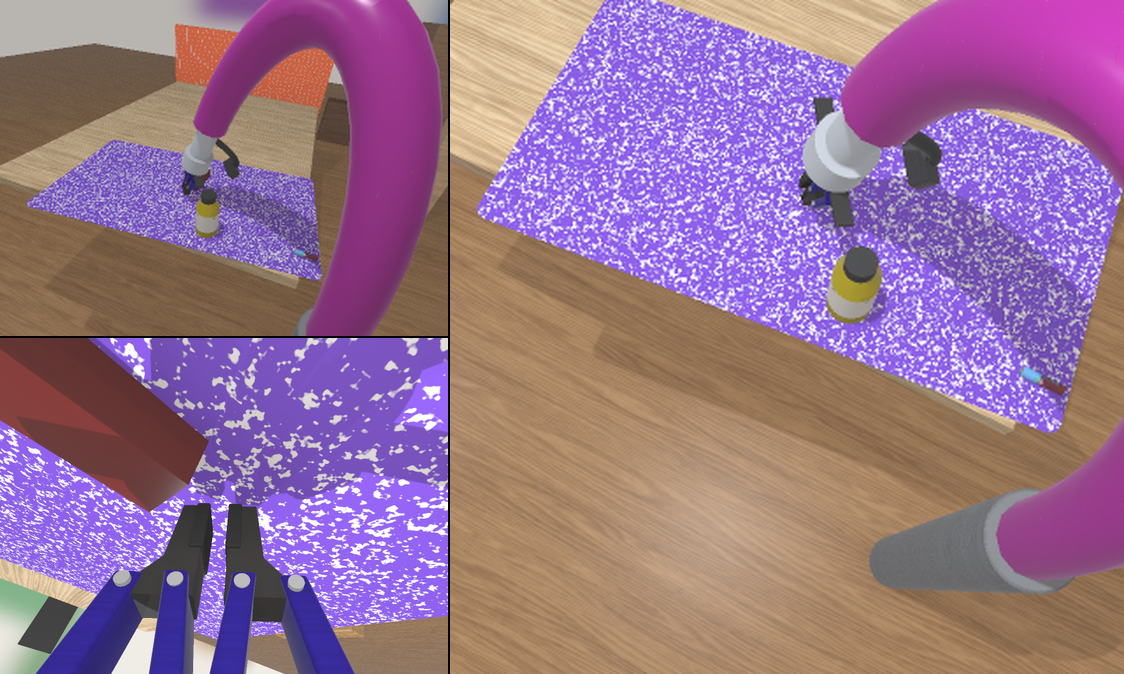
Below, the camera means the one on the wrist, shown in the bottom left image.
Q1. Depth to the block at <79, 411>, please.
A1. roughly 7.1 cm

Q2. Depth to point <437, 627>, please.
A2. roughly 173.9 cm

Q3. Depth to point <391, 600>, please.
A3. roughly 15.4 cm

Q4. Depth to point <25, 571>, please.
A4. roughly 35.4 cm

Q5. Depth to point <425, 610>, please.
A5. roughly 15.2 cm

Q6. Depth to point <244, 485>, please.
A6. roughly 10.9 cm

